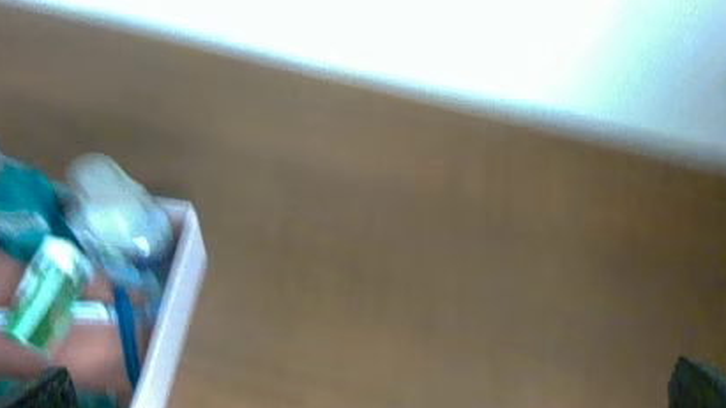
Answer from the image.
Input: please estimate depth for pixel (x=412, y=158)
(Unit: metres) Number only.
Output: 0.696
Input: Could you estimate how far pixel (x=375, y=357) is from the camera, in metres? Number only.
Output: 0.551
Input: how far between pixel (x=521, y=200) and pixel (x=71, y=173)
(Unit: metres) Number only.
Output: 0.512
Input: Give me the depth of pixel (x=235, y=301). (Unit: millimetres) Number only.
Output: 564
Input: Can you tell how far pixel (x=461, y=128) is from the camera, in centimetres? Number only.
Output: 73.7
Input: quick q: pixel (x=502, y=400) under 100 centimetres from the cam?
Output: Yes
